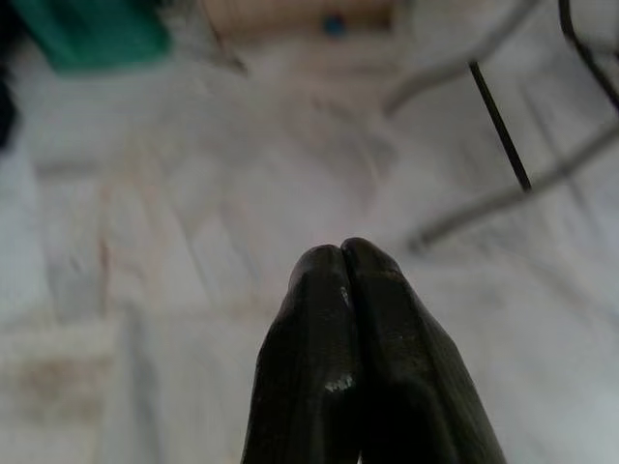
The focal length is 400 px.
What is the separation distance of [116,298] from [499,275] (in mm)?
805

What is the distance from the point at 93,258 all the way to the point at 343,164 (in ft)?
2.036

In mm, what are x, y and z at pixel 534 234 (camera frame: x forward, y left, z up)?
(819, -471, -4)

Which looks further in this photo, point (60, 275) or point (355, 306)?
point (60, 275)

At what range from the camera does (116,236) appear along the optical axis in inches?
35.72

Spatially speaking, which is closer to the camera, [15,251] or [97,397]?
[97,397]

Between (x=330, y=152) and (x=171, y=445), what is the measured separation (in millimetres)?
706

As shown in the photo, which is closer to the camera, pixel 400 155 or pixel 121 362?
pixel 121 362

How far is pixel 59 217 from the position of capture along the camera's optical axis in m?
0.953

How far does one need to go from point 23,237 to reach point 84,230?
0.153m

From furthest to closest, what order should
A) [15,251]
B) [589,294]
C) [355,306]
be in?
[15,251] > [589,294] > [355,306]

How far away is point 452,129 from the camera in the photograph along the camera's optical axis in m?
0.967

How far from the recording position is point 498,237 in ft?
2.688

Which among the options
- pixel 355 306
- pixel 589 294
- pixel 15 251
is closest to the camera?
pixel 355 306

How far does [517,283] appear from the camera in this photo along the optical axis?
2.547 feet

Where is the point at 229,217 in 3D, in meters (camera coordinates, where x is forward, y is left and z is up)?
(0.901, 0.190, 0.034)

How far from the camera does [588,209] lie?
83.6 cm

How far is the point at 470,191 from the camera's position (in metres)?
0.869

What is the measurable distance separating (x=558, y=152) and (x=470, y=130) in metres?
0.204

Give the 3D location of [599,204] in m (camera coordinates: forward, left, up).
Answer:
(0.839, -0.625, 0.062)

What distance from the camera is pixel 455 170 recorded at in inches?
35.46

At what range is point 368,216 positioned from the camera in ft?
2.823

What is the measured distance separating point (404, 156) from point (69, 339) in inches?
33.44
